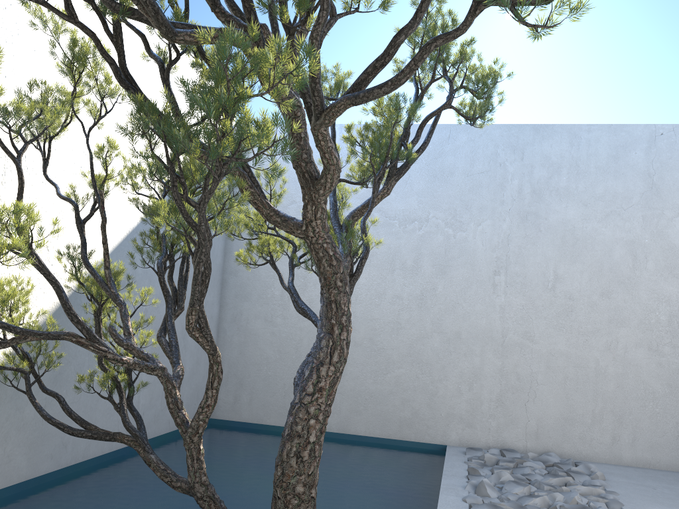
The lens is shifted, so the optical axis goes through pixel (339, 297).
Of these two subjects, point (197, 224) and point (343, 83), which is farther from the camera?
point (343, 83)

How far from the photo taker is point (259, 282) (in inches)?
211

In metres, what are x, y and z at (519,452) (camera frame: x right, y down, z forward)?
(1.48, 1.28, 4.81)

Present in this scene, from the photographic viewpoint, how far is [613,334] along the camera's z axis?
186 inches

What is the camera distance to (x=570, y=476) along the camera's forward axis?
4.07 metres

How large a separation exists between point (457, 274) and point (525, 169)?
104 centimetres

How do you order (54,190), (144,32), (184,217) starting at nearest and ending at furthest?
(184,217) → (54,190) → (144,32)

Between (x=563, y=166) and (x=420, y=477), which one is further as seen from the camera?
(x=563, y=166)

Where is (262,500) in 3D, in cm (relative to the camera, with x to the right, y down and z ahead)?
(-43, 112, 323)

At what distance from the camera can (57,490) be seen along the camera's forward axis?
124 inches

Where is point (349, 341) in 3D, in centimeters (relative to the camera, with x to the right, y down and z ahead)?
(4, 17, 224)

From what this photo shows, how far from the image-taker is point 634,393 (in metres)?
4.66

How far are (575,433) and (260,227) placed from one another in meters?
3.17

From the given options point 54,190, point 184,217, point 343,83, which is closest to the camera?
point 184,217

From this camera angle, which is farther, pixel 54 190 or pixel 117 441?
pixel 54 190

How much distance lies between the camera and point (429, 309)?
5.04 metres

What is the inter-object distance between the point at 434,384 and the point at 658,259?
2.05m

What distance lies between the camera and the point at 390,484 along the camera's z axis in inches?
148

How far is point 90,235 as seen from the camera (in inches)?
139

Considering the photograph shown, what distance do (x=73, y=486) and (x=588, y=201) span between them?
4.26m

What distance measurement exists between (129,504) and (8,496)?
0.62 meters

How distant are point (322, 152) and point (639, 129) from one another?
151 inches

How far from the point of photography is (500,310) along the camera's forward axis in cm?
491
